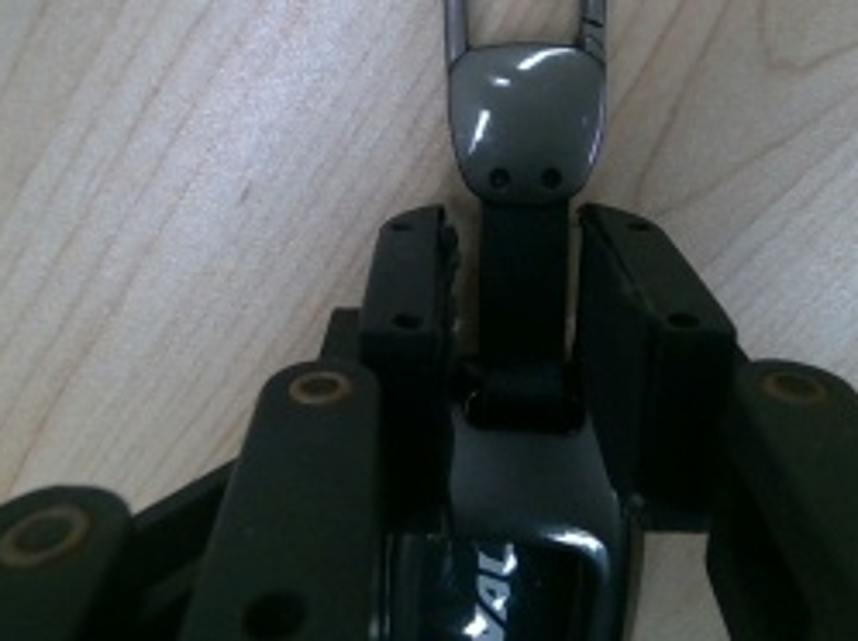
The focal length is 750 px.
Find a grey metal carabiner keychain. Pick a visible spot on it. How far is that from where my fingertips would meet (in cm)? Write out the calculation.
Where the fingertips would meet: pixel (501, 277), depth ≈ 11.4 cm
Grey metal carabiner keychain: pixel (525, 87), depth ≈ 8.4 cm
Forward = object depth − fingertip depth = 8.4 − 11.4 = -3.0 cm
Right of the fingertips ≈ 0.0 cm
Down from the fingertips ≈ -2.3 cm
Straight-line distance = √(forward² + right² + down²) = √((-3.0)² + 0.0² + (-2.3)²) = 3.8 cm
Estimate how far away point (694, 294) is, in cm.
7.5
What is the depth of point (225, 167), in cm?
11.2
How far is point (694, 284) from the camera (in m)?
0.077
